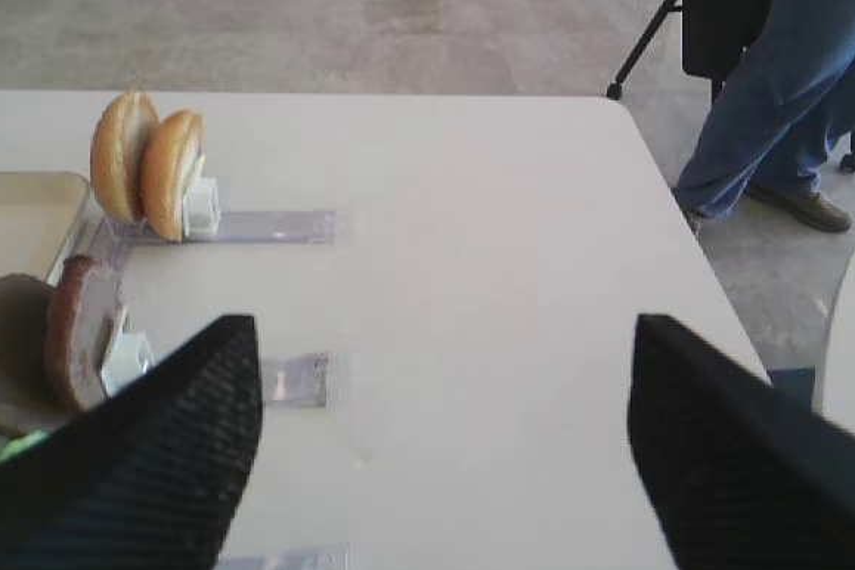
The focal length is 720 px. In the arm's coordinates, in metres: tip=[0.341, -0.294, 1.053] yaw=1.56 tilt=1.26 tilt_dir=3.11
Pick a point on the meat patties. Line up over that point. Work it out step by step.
Meat patties: at (59, 338)
Spot straight below the gripper: below the image
Offset right in the image ≈ -0.180 m
Offset up in the image ≈ 0.160 m
Image right, in the arm's axes = (cos(yaw), sin(yaw)) = (cos(1.56), sin(1.56)) = (0.011, 1.000)
Image up, in the arm's axes = (-sin(yaw), cos(yaw)) = (-1.000, 0.011)
Move = offset right × image right + offset up × image up = -0.180 × (0.011, 1.000) + 0.160 × (-1.000, 0.011) = (-0.162, -0.178) m
New position = tip + move = (0.341, -0.294) + (-0.162, -0.178) = (0.179, -0.472) m
Length of the move = √((-0.162)² + (-0.178)²) = 0.241 m
Lined up before the move (within 0.02 m)? 0.241 ≥ 0.02, so no
